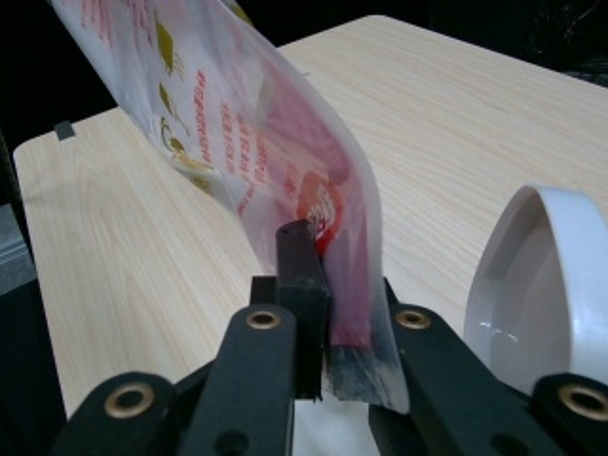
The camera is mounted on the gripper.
Q: distance between the spot at (449, 198) and the spot at (322, 266)? (in centimetres)
30.7 cm.
Which one is deeper in the image, the spot at (151, 354) or the spot at (449, 234)?
The spot at (449, 234).
What's nearer the camera in this picture, the spot at (369, 352) or the spot at (449, 198)?
The spot at (369, 352).
The spot at (322, 266) is how far from the camera? (in centimetres)
8.9 cm.
Could you estimate how far the spot at (534, 44) is from the camera? (in centimetres)
150.8 cm.
Need depth of the spot at (194, 196) from the camera. (in centimetres)
39.7 cm.
